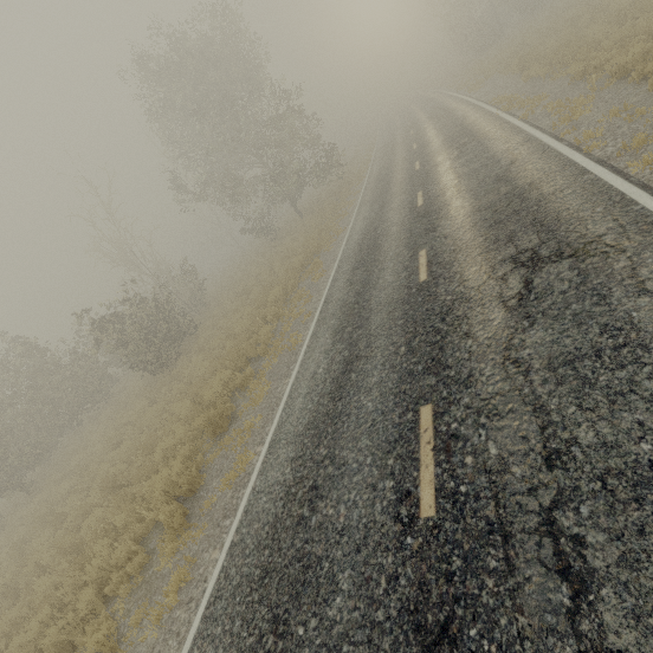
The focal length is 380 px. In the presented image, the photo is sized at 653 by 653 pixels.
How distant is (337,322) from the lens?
9.42 metres

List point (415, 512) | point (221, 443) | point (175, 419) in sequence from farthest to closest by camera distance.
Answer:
point (175, 419) → point (221, 443) → point (415, 512)

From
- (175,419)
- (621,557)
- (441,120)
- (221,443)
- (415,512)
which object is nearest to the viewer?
(621,557)

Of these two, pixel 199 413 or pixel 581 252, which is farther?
pixel 199 413

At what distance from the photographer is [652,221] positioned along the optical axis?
4.82 meters

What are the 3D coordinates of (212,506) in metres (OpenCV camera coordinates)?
(-2.17, 3.44, 7.50)

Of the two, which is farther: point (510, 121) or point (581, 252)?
point (510, 121)

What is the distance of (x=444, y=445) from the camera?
4.38m

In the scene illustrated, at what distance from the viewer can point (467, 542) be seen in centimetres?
343

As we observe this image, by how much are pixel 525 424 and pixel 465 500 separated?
3.30 feet

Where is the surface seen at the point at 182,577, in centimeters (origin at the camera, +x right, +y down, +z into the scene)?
(-225, 395, 623)

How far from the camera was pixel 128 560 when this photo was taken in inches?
311

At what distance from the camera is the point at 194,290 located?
26.6m

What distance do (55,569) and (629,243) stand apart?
14.4 metres

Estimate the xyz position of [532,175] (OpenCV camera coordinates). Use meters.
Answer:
(4.62, -3.38, 8.12)

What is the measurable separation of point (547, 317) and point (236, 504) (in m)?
5.95

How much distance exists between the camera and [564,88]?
11.7m

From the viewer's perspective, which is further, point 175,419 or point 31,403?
point 31,403

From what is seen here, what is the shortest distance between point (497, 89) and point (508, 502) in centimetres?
2158

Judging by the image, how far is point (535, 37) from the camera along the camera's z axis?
20603 mm

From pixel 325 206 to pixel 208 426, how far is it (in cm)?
1832
